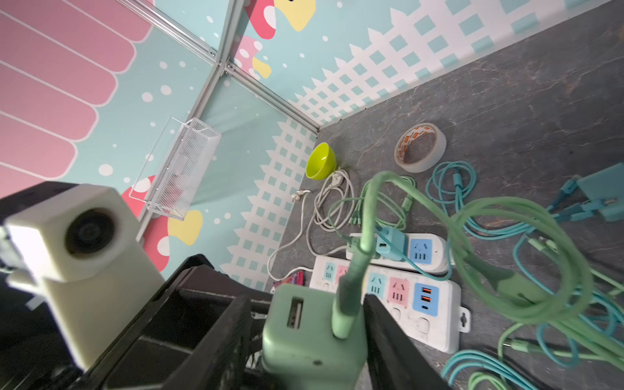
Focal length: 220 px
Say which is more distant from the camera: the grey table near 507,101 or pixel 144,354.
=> the grey table near 507,101
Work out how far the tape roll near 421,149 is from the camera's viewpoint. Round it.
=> 44 cm
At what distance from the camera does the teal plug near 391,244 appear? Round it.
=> 33 cm
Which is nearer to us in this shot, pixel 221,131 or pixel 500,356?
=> pixel 500,356
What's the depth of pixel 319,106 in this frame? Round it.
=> 81 cm
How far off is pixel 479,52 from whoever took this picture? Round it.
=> 44 cm
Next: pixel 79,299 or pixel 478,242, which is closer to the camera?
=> pixel 79,299
